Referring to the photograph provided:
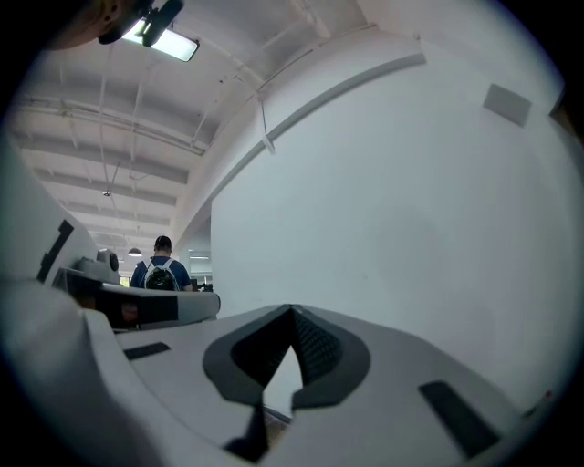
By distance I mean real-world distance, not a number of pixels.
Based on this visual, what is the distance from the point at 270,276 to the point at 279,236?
8.89 inches

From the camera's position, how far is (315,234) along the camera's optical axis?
1.970 ft

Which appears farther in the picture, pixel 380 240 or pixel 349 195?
pixel 349 195

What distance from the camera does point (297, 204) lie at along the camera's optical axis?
67.9 centimetres

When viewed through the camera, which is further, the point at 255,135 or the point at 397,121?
the point at 255,135

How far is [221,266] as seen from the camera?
1087 mm

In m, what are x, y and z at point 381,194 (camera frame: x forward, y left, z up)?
(0.451, -0.332, 0.145)

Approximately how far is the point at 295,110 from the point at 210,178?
4.076 feet

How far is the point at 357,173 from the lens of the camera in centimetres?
51.5

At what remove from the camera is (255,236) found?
850 mm

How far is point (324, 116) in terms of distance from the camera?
641 millimetres

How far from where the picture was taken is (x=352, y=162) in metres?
0.529

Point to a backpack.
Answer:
(161,272)

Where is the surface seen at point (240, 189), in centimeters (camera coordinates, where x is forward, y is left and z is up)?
(104.3, 41.9, 35.8)

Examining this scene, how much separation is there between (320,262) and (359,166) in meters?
0.437

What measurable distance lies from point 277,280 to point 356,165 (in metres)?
0.659

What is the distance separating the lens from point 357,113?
52.5cm
